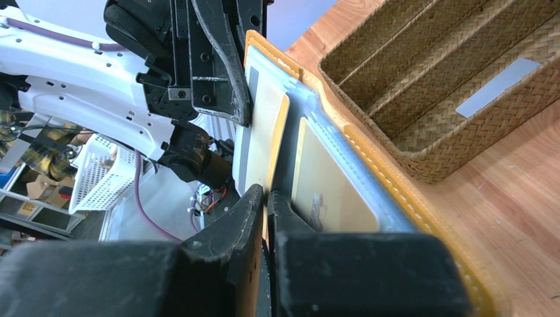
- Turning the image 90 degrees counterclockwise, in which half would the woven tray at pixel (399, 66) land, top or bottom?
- Top.
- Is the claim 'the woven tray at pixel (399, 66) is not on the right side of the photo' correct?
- No.
